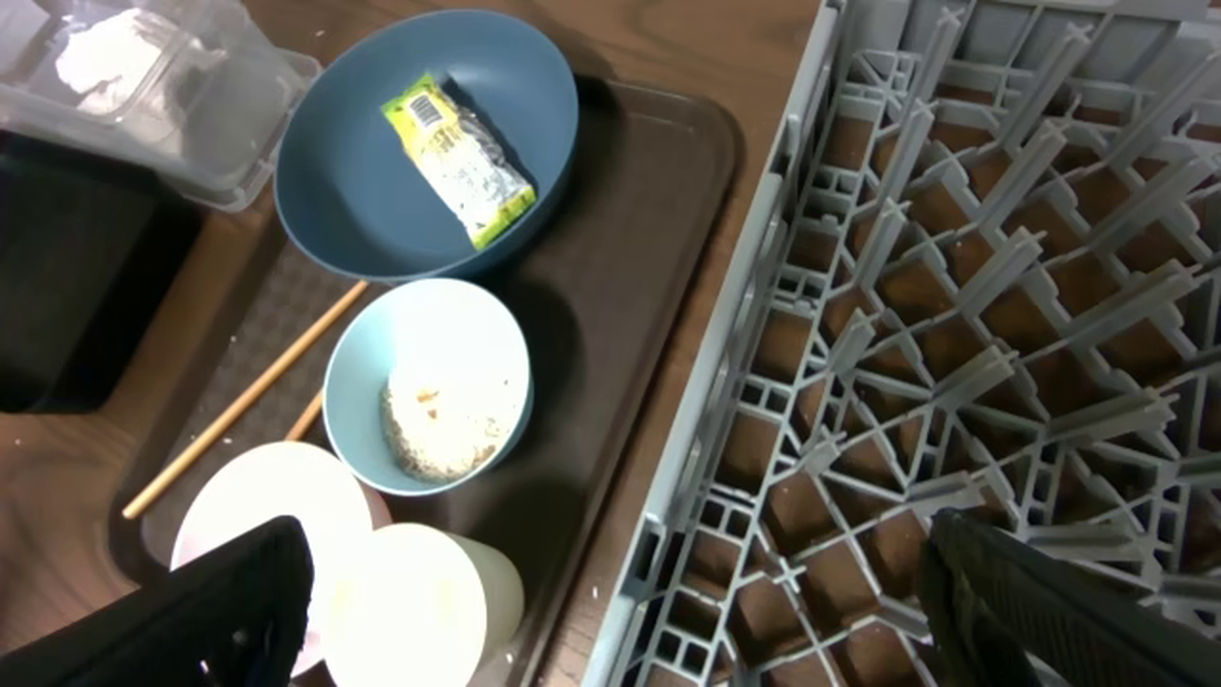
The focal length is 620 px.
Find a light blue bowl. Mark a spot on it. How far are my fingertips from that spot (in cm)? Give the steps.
Where the fingertips would meet: at (603, 568), depth ~ 9.5 cm
Light blue bowl: at (439, 323), depth ~ 36.5 cm
Ahead = object depth - fingertip depth = 36.5 - 9.5 = 27.0 cm
Right of the fingertips ~ -9.7 cm
Down from the fingertips ~ -4.5 cm
Straight-line distance = sqrt(ahead**2 + right**2 + down**2) = sqrt(27.0**2 + (-9.7)**2 + (-4.5)**2) = 29.0 cm
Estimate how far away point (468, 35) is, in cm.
41.8
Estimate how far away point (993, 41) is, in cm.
35.0
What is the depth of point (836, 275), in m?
0.341
